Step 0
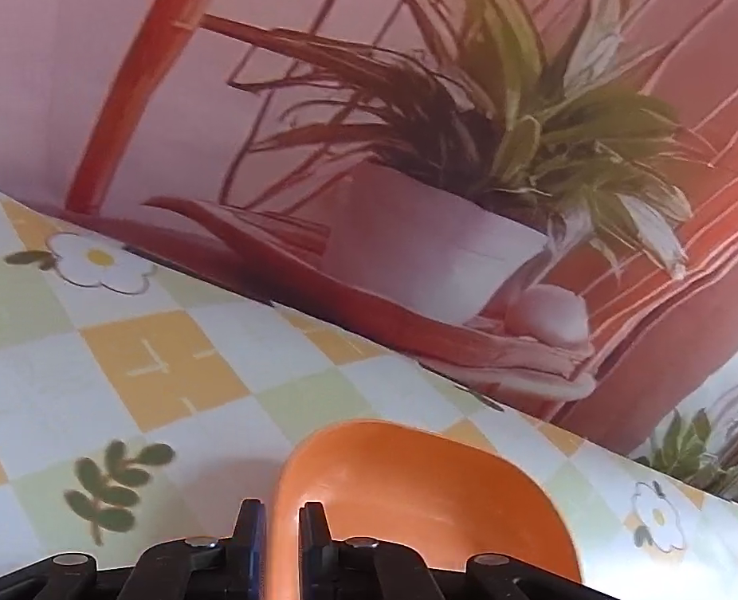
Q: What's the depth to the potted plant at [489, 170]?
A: 30.9 centimeters
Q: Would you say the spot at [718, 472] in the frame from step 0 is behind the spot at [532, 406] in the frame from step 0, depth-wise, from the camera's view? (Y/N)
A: Y
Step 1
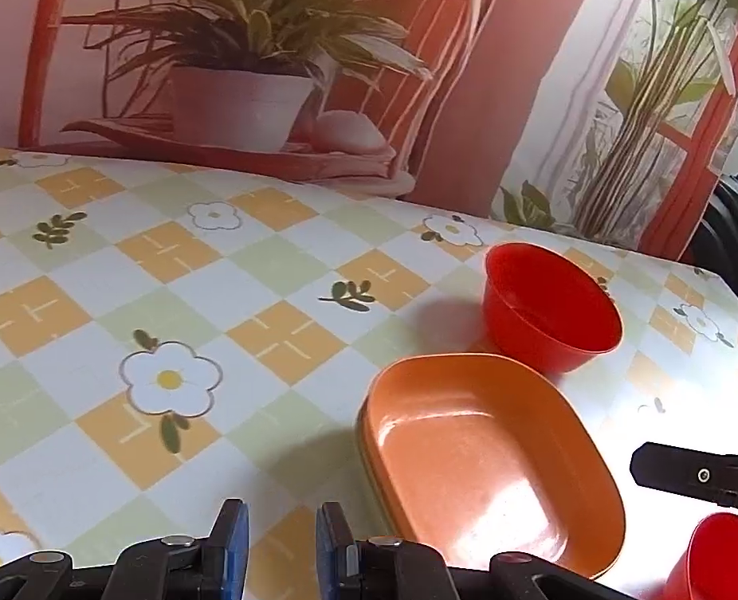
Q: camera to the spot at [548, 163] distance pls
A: 68.6 centimeters
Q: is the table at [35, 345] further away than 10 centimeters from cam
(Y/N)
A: Y
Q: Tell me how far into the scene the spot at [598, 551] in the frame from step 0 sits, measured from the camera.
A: 28.2 centimeters
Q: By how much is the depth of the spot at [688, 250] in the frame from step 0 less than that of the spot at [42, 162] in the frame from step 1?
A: 6.9 centimeters
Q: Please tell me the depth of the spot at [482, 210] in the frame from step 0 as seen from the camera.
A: 33.0 centimeters
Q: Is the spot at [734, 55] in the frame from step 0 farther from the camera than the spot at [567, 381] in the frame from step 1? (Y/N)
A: N
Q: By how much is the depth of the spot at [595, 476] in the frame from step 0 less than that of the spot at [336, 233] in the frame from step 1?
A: 12.9 centimeters
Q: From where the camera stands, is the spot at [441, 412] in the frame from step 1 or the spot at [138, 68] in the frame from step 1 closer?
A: the spot at [441, 412] in the frame from step 1
